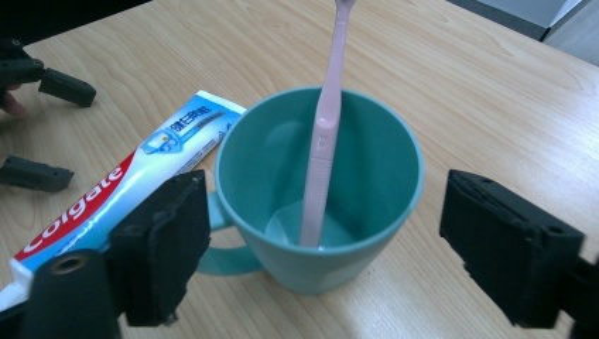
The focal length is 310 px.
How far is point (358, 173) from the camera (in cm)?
18.7
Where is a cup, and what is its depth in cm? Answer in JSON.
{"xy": [375, 188], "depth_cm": 18.0}
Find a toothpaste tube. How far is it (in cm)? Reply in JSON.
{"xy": [188, 136], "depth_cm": 24.4}
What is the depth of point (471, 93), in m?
0.29
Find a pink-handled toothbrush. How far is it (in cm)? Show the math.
Position in the image: (325, 129)
Opposite edges: (315, 121), (338, 124)
Size in pixels = √((338 − 315)² + (124 − 121)²) = 23 px
Physical size ≈ 1.1 cm
Depth = focal length × physical size / size in pixels = 310 × 1.1 / 23 = 14.8 cm
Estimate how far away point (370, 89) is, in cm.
30.0
